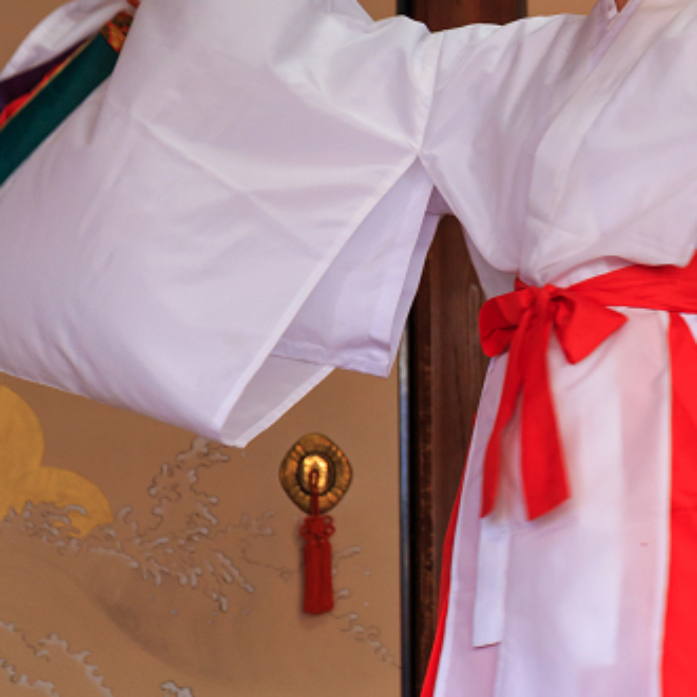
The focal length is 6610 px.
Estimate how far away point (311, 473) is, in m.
10.969
